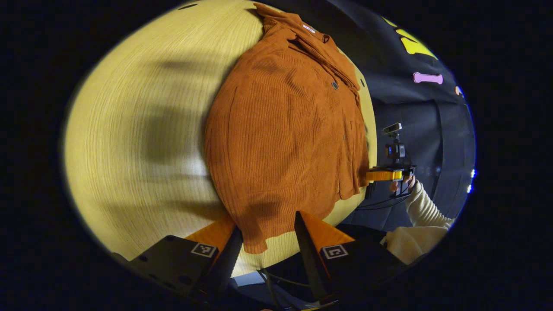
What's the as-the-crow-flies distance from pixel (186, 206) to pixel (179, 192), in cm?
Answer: 1.8 cm.
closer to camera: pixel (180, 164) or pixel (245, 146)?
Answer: Pixel (180, 164).
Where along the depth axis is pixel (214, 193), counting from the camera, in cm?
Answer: 12.6 cm.
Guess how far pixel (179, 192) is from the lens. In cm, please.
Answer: 10.4 cm.
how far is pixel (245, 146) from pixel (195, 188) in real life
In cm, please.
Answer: 6.9 cm.
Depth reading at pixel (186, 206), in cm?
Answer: 10.8 cm.
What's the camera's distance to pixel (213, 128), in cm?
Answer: 11.2 cm.
